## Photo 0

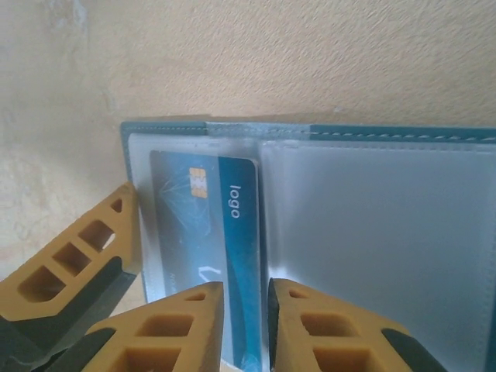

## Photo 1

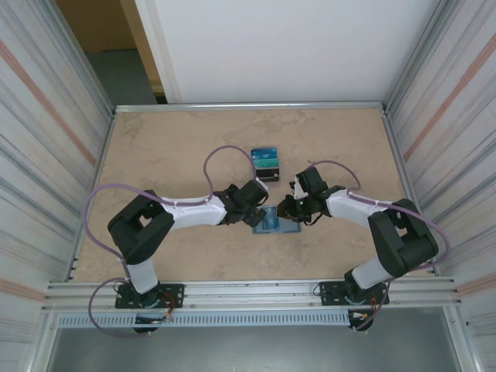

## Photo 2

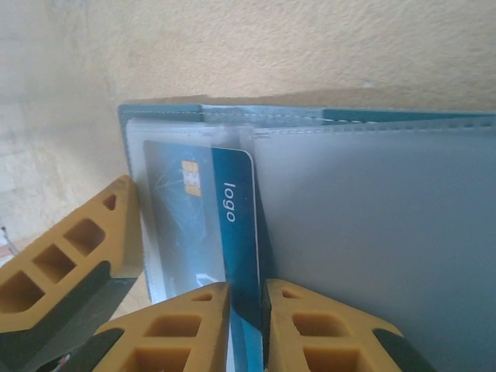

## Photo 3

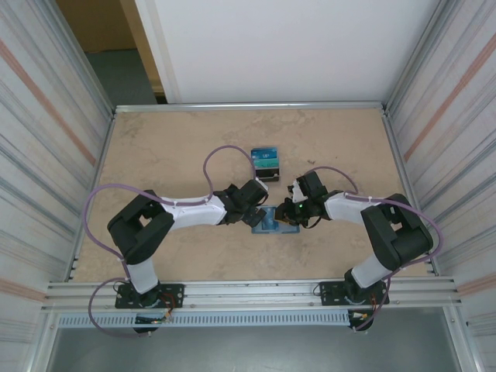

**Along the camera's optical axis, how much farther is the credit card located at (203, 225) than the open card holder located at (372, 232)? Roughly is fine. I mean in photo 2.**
Around 4 cm, I think.

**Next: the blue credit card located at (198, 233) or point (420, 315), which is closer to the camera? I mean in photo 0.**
Point (420, 315) is closer to the camera.

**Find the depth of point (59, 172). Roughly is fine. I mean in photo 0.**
Its depth is about 21 cm.

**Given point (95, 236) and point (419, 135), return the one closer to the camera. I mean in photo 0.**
Point (419, 135) sits closer.

